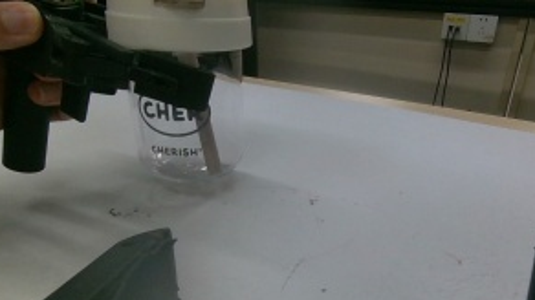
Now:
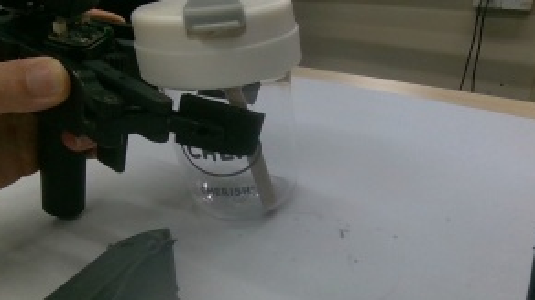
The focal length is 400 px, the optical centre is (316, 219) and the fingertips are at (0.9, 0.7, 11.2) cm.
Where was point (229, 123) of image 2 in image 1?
[184, 77]
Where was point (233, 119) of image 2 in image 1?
[187, 75]
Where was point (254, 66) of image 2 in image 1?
[210, 37]
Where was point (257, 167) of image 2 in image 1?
[204, 131]
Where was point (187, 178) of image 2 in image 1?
[141, 142]
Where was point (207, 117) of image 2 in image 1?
[164, 71]
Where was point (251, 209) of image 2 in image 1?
[198, 173]
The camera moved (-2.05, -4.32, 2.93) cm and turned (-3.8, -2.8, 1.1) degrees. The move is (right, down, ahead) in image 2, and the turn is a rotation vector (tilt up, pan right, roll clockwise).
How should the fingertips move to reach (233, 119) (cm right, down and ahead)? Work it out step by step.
In image 1: (187, 75)
Lens distortion: small
Without the rotation = (187, 75) rotated by (3.8, 2.8, -1.1) degrees = (202, 49)
Parallax in y = 49 - 119 = -70 px
Pixels from centre = 49 - 219 = -170 px
Depth = (focal length * move down - pixels from centre * move ahead) / parallax = (400 * (-4.32) - (-170) * 2.93) / (-70) = (-1728 - (-498.1)) / (-70) = -1229.9 / (-70) = 17.6 cm
Right of the camera = (x - centre x) * depth / focal length = (233 - 316) * 17.6 / 400 = -3.7 cm
Down from the camera = (y - centre y) * depth / focal length = (119 - 219) * 17.6 / 400 = -4.4 cm
Offset = (right, down, depth) - fingertips = (-3.7, -4.4, 17.6) - (0.9, 0.7, 11.2) = (-4.6, -5.1, 6.4) cm
If I closed now, would that point be between the fingertips? no
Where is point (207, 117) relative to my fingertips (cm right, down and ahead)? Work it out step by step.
In image 1: (164, 71)
Lens distortion: small
Without the rotation = (164, 71) rotated by (3.8, 2.8, -1.1) degrees = (179, 46)
Parallax in y = 46 - 117 = -71 px
Pixels from centre = 46 - 219 = -173 px
Depth = (focal length * move down - pixels from centre * move ahead) / parallax = (400 * (-4.32) - (-173) * 2.93) / (-71) = (-1728 - (-506.89)) / (-71) = -1221.11 / (-71) = 17.2 cm
Right of the camera = (x - centre x) * depth / focal length = (207 - 316) * 17.2 / 400 = -4.7 cm
Down from the camera = (y - centre y) * depth / focal length = (117 - 219) * 17.2 / 400 = -4.4 cm
Offset = (right, down, depth) - fingertips = (-4.7, -4.4, 17.2) - (0.9, 0.7, 11.2) = (-5.6, -5.1, 6.0) cm
If I closed now, would that point be between the fingertips? no
